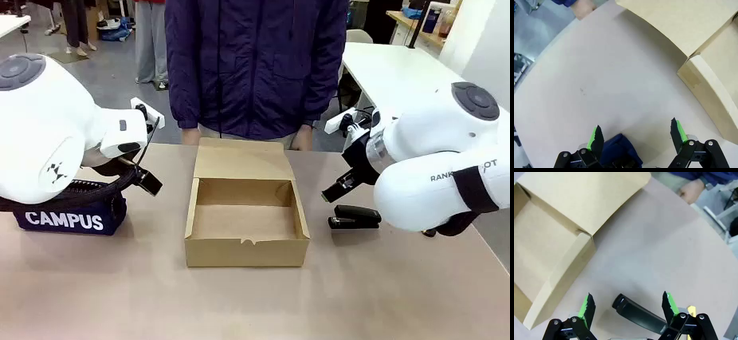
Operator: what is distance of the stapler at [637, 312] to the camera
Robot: approximately 0.200 meters
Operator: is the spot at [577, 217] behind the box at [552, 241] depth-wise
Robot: no
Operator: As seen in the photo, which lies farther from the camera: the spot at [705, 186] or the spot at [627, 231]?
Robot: the spot at [705, 186]
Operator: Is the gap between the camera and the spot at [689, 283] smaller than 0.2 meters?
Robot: no
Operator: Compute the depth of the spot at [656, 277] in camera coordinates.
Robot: approximately 0.265 meters
